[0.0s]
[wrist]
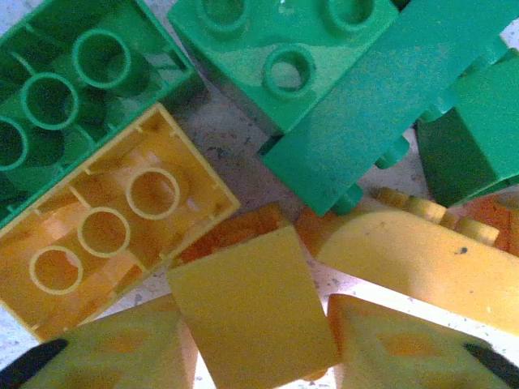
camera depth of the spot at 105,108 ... 0.090 m
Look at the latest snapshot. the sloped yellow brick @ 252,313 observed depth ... 0.069 m
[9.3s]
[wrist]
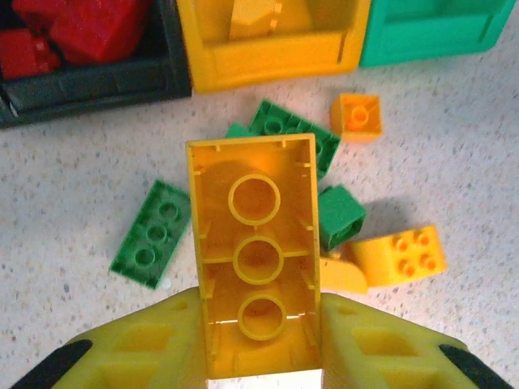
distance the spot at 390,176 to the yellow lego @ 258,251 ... 0.203 m
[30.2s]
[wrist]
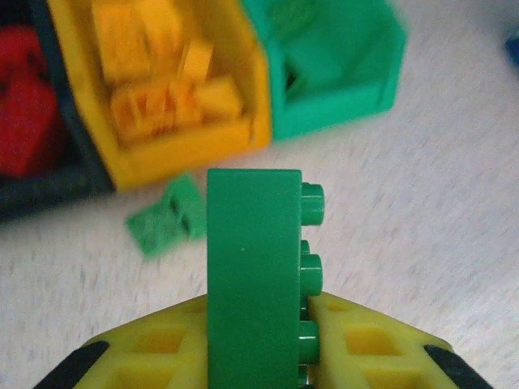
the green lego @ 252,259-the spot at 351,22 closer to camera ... The green lego @ 252,259
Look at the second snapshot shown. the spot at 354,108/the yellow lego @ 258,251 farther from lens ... The spot at 354,108
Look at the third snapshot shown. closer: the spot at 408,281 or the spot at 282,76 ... The spot at 282,76
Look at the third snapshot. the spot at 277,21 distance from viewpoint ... 0.297 m
